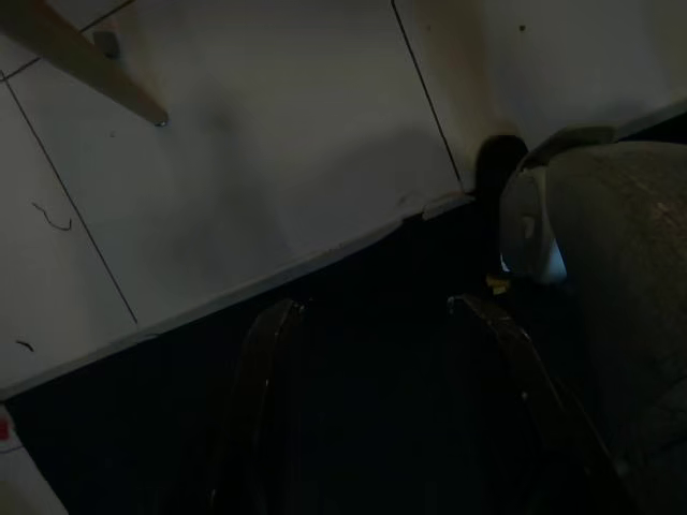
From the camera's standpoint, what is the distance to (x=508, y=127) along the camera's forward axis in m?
0.585

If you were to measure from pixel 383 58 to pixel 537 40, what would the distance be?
20.0cm

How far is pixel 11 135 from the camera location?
65.6 cm

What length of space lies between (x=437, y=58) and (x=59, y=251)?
0.631 m

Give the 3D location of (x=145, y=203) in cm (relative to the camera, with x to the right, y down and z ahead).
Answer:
(-30.2, -7.6, 64.8)

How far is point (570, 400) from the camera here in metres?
0.071

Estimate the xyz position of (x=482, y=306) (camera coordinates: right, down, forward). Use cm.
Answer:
(2.9, 1.1, 9.6)

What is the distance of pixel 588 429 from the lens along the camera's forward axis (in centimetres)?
6.7

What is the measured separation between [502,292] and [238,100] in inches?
17.92

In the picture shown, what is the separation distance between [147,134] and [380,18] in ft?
1.198

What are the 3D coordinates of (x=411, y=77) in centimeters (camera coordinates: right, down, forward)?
(8.5, -23.9, 59.0)

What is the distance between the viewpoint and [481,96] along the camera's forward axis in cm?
58.3

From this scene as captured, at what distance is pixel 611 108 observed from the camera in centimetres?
57.2

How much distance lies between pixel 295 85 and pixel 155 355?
1.515 ft

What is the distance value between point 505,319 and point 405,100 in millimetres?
554

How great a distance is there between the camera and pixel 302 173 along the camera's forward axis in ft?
2.038

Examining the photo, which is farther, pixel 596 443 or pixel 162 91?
pixel 162 91

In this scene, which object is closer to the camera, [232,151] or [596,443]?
[596,443]

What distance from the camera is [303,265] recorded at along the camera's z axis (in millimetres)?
639

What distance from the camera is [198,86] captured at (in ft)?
2.011

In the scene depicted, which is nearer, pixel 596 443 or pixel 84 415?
pixel 596 443
